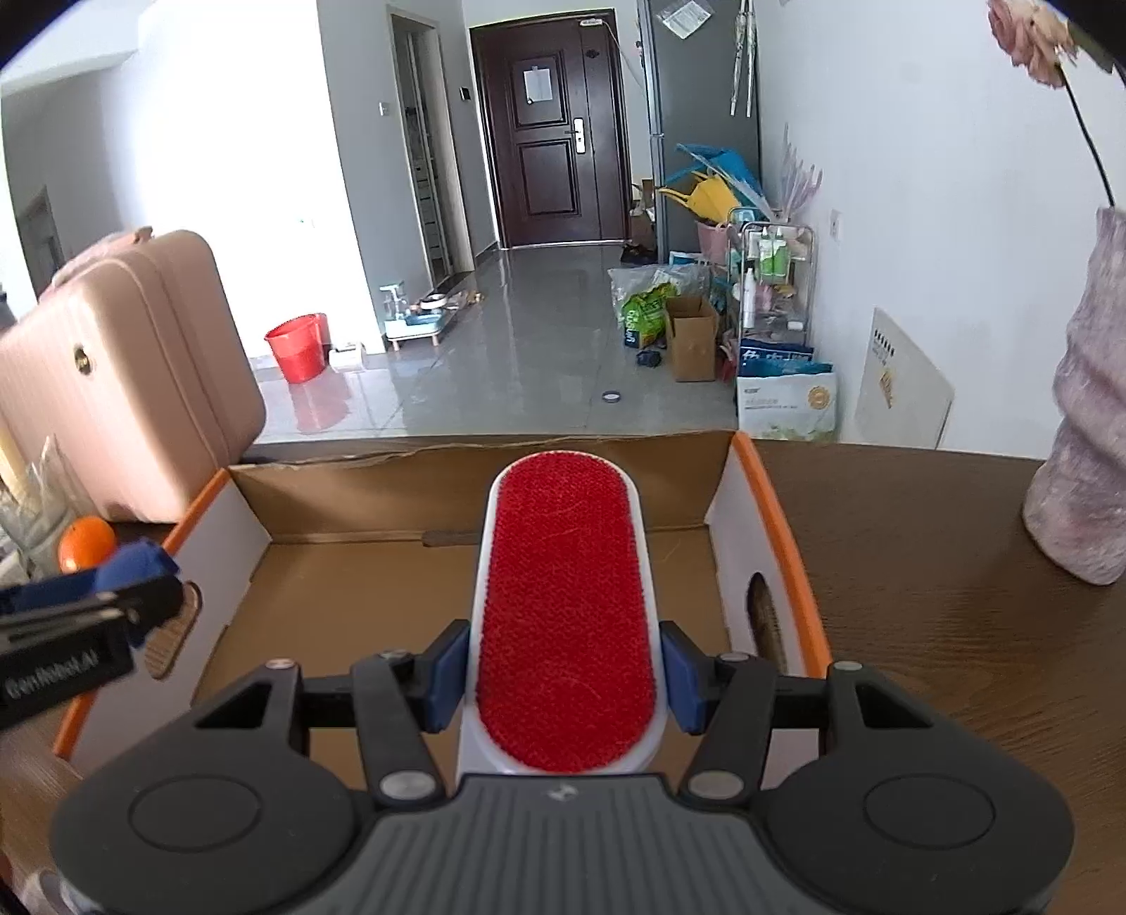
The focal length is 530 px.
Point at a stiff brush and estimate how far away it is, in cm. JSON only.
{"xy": [564, 613], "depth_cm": 13.3}
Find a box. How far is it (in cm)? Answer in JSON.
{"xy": [770, 522], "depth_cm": 21.8}
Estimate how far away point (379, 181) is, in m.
2.330
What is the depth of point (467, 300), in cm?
306.5
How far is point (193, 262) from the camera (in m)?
0.312
